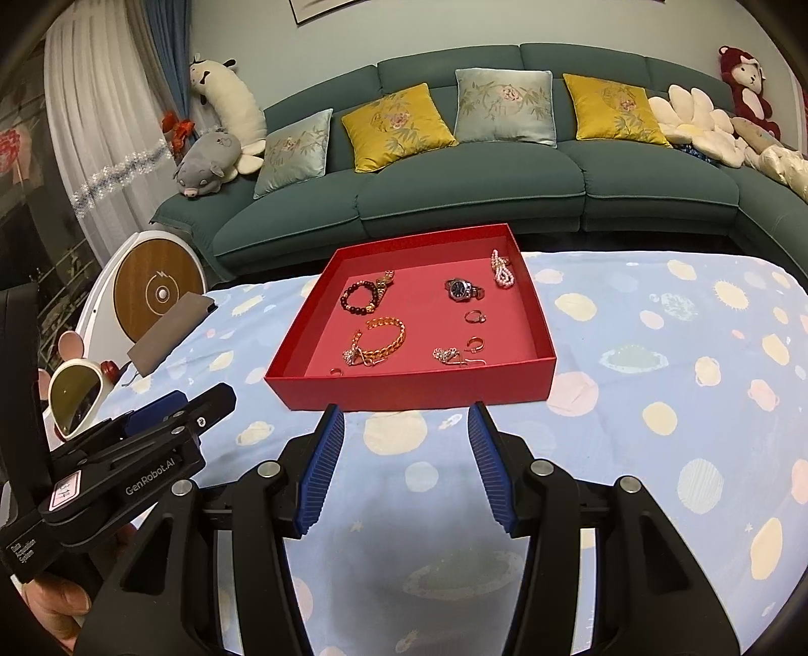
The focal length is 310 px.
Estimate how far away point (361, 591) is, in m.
0.148
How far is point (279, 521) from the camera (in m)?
0.061
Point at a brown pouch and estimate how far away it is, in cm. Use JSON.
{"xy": [192, 308], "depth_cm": 51.1}
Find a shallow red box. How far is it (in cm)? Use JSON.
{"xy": [304, 351], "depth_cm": 32.2}
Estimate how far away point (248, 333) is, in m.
0.410
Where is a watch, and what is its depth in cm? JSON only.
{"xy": [461, 290], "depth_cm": 34.6}
